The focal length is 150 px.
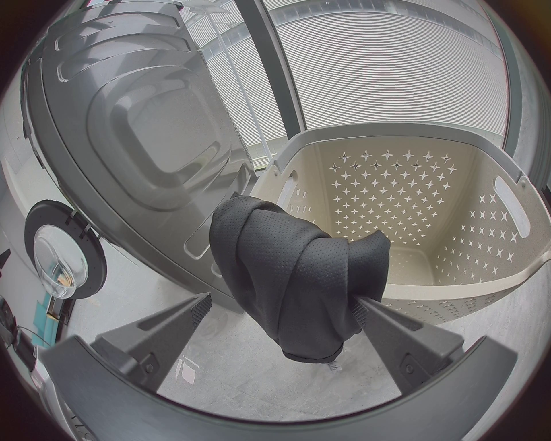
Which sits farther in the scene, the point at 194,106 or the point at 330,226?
the point at 330,226

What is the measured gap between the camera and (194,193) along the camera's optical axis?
0.255m

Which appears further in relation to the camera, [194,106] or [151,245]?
[194,106]

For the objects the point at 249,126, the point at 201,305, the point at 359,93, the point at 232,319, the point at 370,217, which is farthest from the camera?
the point at 249,126

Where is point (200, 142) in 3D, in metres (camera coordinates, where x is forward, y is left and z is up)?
(0.263, 0.152, 0.156)

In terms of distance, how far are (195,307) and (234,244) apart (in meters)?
0.048

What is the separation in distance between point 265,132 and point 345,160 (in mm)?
586

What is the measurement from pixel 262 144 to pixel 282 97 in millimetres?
310

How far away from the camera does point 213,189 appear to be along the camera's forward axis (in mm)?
301

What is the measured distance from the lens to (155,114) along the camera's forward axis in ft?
0.551

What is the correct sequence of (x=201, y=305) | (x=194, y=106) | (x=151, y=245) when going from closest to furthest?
(x=201, y=305)
(x=151, y=245)
(x=194, y=106)

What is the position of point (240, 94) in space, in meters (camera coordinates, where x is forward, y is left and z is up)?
(0.555, 0.166, 0.579)

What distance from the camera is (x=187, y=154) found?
23.6cm

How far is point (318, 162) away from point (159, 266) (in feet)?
1.080

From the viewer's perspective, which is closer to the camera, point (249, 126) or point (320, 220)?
point (320, 220)

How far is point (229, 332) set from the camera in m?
0.362

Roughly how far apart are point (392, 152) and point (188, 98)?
40.1 centimetres

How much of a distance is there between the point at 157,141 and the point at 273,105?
1.902 ft

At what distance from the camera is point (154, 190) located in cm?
18.5

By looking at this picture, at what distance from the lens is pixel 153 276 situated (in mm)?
636

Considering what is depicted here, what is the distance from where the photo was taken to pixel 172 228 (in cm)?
21.5

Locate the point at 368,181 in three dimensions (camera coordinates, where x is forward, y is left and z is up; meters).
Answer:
(0.267, -0.187, 0.076)

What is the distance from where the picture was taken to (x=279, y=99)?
481 mm
